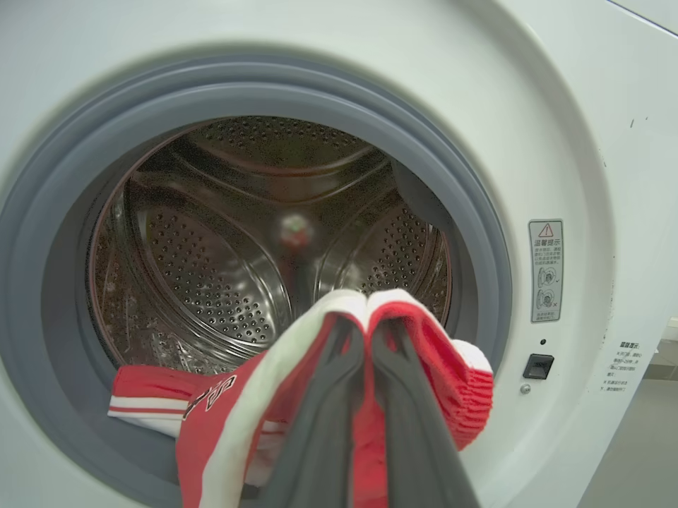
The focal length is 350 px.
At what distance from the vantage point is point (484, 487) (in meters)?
0.27

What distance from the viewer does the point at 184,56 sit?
16.1 cm

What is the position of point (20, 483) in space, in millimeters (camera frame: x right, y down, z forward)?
(-208, 150, 233)

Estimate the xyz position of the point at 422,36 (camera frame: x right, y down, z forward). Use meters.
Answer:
(0.042, -0.111, 0.167)

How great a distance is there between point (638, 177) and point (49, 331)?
371 mm

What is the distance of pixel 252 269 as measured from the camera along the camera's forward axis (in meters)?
0.52

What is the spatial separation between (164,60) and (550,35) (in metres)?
0.19

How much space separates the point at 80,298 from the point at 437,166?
0.837 feet

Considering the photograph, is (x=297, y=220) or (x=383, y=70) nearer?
(x=383, y=70)

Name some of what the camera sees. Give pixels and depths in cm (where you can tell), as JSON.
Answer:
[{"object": "clothes", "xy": [224, 416]}, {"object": "grey gasket", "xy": [485, 232], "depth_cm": 20.9}]

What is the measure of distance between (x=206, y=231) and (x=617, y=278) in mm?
463

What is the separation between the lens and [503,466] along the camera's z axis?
0.27m

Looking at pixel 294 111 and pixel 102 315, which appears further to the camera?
pixel 102 315

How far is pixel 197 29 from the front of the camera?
0.517 ft

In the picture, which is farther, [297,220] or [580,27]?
[297,220]

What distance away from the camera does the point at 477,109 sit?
183mm

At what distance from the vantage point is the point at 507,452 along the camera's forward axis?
268mm

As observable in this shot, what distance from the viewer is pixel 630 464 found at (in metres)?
0.73
